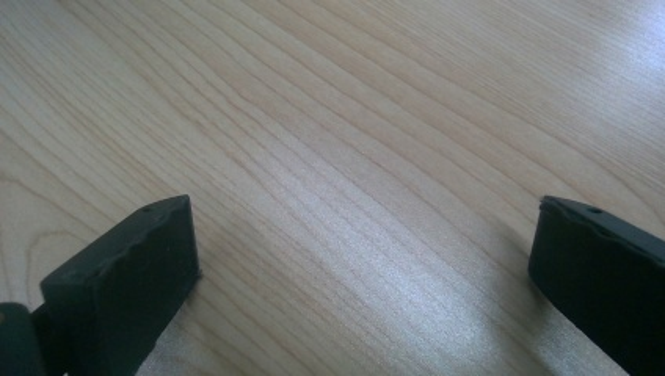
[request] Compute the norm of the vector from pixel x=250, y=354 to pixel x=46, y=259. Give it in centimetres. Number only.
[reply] 7
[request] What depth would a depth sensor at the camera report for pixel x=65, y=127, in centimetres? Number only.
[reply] 12
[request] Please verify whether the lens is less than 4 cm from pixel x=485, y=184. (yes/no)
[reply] no
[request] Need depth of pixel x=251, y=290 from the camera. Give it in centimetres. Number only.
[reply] 9
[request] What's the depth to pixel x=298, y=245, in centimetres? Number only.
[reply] 10
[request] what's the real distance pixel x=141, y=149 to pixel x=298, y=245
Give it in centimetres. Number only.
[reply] 6
